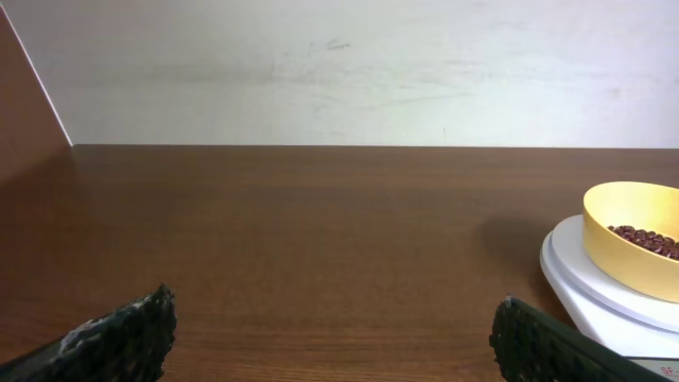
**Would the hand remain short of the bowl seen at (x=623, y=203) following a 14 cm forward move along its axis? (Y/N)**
Y

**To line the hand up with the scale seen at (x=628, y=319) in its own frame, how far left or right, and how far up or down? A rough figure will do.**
22 cm to the right, 13 cm down

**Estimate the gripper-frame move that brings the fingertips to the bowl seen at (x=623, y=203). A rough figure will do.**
27 cm to the right, 8 cm down, 22 cm forward

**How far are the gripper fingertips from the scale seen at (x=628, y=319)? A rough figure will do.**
29 cm

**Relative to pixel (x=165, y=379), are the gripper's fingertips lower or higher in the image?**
higher

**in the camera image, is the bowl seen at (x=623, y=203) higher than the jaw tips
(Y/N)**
Y

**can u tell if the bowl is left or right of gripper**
right

